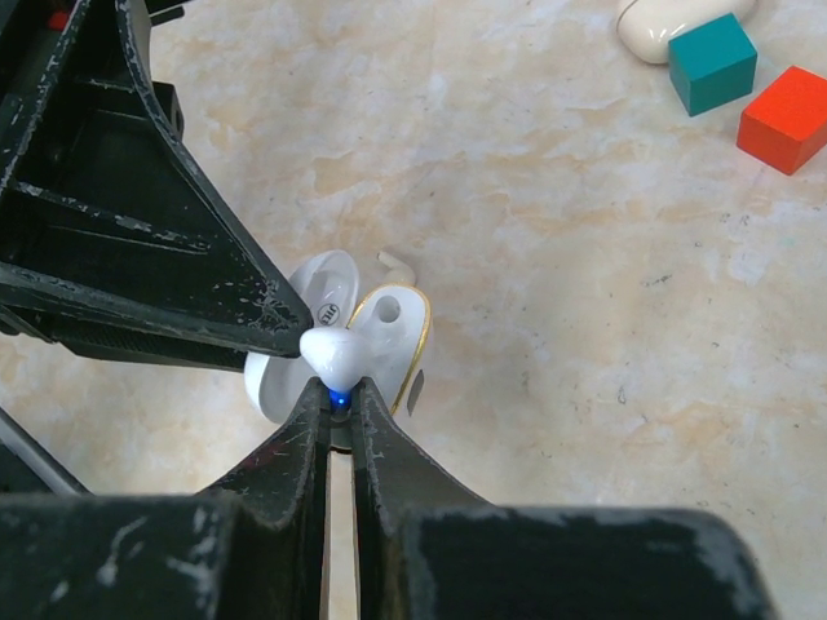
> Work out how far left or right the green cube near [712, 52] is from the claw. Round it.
15 centimetres to the right.
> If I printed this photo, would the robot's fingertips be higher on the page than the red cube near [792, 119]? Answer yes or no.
No.
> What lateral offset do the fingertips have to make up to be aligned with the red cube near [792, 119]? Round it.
17 centimetres to the right.
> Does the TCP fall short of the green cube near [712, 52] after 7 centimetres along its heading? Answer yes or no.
Yes.
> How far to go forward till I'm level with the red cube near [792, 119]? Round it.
Approximately 11 centimetres.
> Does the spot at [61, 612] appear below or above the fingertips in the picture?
Below.
